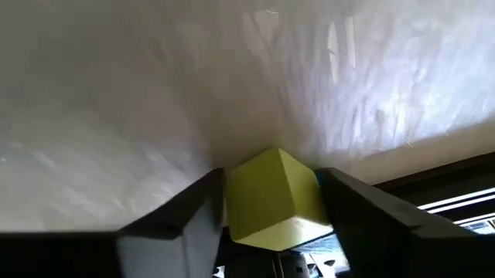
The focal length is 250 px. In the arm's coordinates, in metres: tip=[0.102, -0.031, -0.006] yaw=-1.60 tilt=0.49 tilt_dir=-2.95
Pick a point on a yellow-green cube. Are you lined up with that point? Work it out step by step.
Yellow-green cube: pixel (270, 198)
Where the gripper would land: (271, 182)
Offset right in the image ≈ -0.003 m
Offset up in the image ≈ 0.012 m (measured parallel to the ground, though from here the point appears below the landing spot)
Image right, in the arm's axes = (cos(yaw), sin(yaw)) = (cos(-1.60), sin(-1.60)) = (-0.029, -1.000)
Image up, in the arm's axes = (-sin(yaw), cos(yaw)) = (1.000, -0.029)
Move = offset right × image right + offset up × image up = -0.003 × (-0.029, -1.000) + 0.012 × (1.000, -0.029) = (0.012, 0.003) m
Target = tip + move = (0.102, -0.031) + (0.012, 0.003) = (0.114, -0.028) m
Length of the move = √(0.012² + 0.003²) = 0.012 m
Lined up (within 0.02 m)? 0.012 < 0.02, so yes
